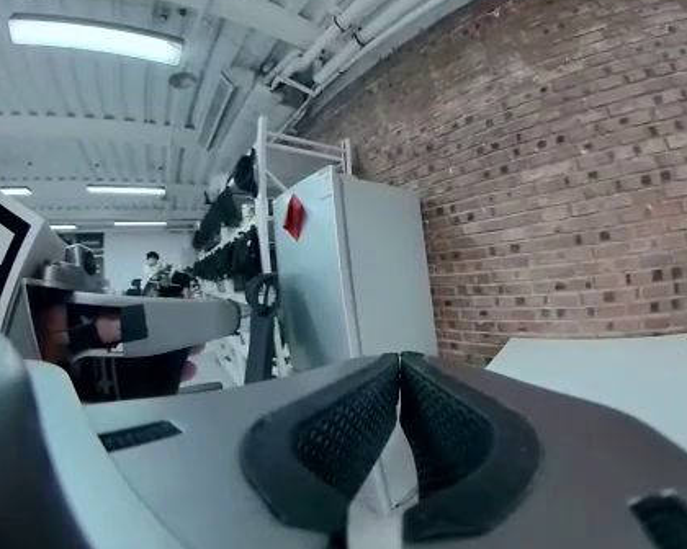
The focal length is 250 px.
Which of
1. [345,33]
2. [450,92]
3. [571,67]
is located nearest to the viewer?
[571,67]

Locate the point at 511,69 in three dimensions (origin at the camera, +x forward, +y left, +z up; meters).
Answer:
(0.691, -0.717, 0.913)

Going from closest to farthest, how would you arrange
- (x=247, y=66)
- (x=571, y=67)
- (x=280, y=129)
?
(x=571, y=67), (x=247, y=66), (x=280, y=129)

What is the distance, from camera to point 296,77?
149.7cm

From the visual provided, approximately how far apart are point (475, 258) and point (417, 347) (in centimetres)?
49.2

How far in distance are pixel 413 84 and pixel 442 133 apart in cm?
41.2

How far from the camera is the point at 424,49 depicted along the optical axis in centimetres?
101.2

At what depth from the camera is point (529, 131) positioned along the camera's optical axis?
28.22 inches

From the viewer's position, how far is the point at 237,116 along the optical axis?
191.9cm

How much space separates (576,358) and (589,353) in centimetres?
6.1

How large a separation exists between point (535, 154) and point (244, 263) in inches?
55.80

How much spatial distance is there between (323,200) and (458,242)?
67.6 cm

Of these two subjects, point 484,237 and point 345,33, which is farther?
point 345,33

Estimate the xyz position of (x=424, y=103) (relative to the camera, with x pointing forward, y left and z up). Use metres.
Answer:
(1.088, -0.410, 0.931)

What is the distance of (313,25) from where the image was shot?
48.27 inches

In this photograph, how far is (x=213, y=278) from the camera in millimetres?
2303

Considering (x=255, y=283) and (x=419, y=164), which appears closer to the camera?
(x=255, y=283)

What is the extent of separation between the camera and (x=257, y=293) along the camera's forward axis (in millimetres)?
974

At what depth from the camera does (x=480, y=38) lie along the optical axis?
2.460 ft

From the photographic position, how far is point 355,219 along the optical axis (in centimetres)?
89.1

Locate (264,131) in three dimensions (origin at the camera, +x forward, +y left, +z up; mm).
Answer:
(1187, 455, 734)

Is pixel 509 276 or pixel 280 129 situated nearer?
pixel 509 276

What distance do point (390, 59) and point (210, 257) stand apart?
2.275 meters
